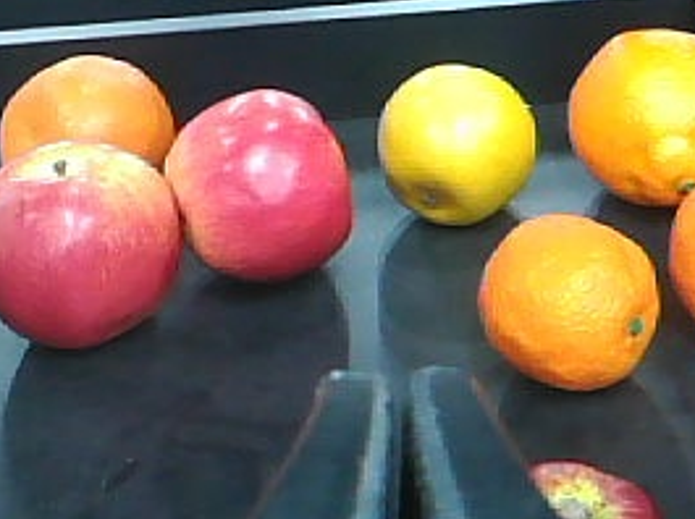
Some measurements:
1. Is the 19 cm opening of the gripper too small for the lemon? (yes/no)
No
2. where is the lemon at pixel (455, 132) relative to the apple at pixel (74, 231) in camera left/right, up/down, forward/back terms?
Right 17.2 cm, up 4.5 cm, forward 7.8 cm
